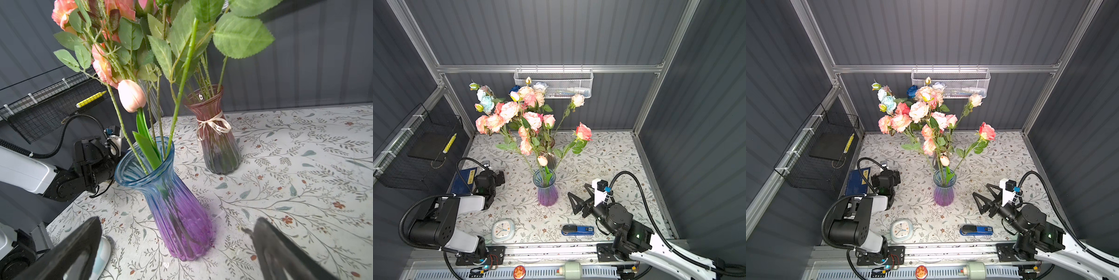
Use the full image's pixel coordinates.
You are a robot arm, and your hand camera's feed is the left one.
Input: Estimate how far from the lens the pink tulip at x=131, y=95 is. I need it in millimetres. A rough figure will do.
Output: 207
Input: Which object, pixel x=68, y=118 or pixel x=92, y=52, has more distance to the camera?
Output: pixel x=68, y=118
Input: Kindly provide the distance between pixel x=233, y=212 and the pink tulip at x=131, y=95. I need it in millimetres. A rough figure will do.
Output: 314
Input: At what distance from the camera does pixel x=312, y=149 appear? I need it in millimetres. A rough figure will do.
Output: 416
Input: I want to know how far pixel x=265, y=141 is from the camera. I need it in millimetres. A rough figure will do.
Output: 495
Input: Depth order question: does pixel x=250, y=170 come after pixel x=233, y=212 going away from the camera?
Output: Yes
Input: Measure how far pixel x=265, y=141 and pixel x=312, y=149 are from each other. I need it in millimetres. A rough figure will do.
Output: 112
Input: Let me know the depth of pixel x=305, y=116. I need it in millimetres. A rough figure will do.
Output: 517
